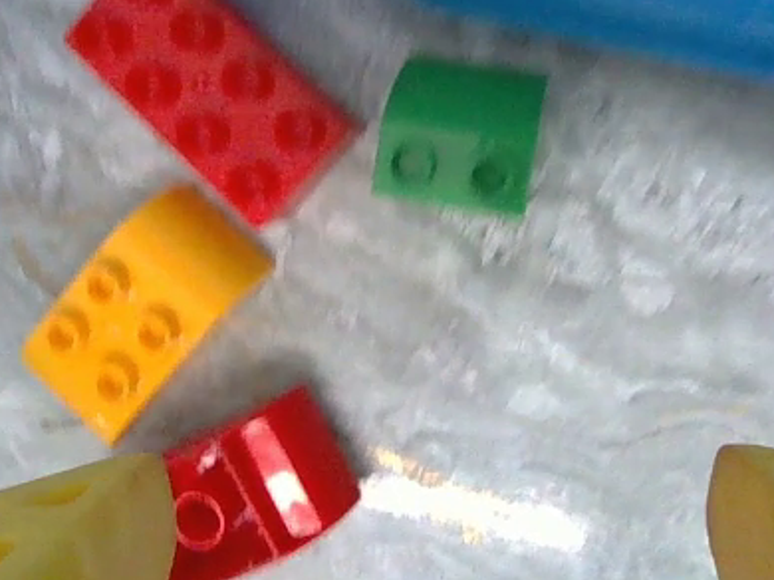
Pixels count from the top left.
So, the green brick near x=461, y=136 or the yellow brick near x=143, y=310, which would you say is farther from the gripper's fingertips?

the yellow brick

As the image shows it, is the small red brick near x=253, y=483 left or right of the green brick near x=461, y=136?

left

On screen, must the long red brick near x=213, y=106 move down or up to reach the yellow brick near x=143, y=310?

down

Assess: does a 40 mm forward motion of the gripper leave the fingertips short of the small red brick near x=253, y=483? (Y/N)

Y

